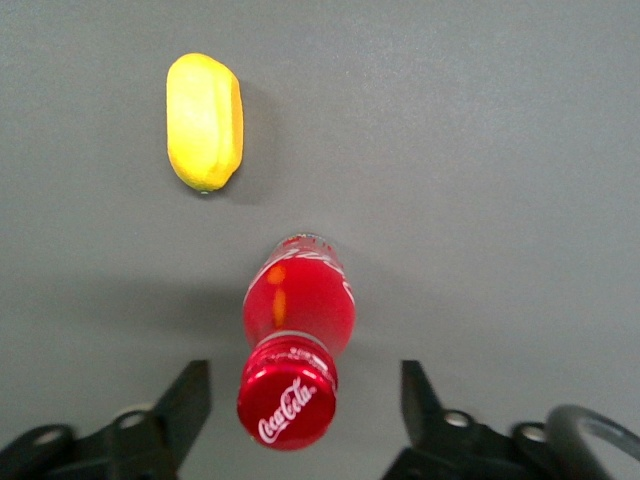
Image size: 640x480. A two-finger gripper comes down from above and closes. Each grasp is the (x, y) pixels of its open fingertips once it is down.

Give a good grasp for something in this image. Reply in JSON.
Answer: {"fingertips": [[164, 126], [260, 133]]}

